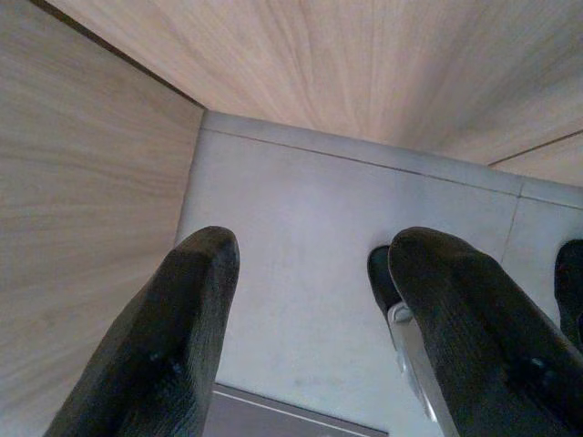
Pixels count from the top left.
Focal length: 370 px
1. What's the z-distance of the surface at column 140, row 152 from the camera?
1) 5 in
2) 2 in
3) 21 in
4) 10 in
3) 21 in
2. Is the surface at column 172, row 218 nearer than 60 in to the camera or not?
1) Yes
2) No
1) Yes
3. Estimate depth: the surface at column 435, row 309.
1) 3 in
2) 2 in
1) 3 in
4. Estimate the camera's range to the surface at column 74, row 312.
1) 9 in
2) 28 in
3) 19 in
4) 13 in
3) 19 in
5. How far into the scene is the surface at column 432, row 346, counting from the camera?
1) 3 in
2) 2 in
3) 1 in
1) 3 in
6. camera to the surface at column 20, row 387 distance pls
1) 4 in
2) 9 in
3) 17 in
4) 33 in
3) 17 in
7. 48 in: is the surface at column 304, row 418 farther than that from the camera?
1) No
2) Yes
1) No
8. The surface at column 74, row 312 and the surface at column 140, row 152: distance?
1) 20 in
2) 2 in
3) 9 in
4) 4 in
3) 9 in
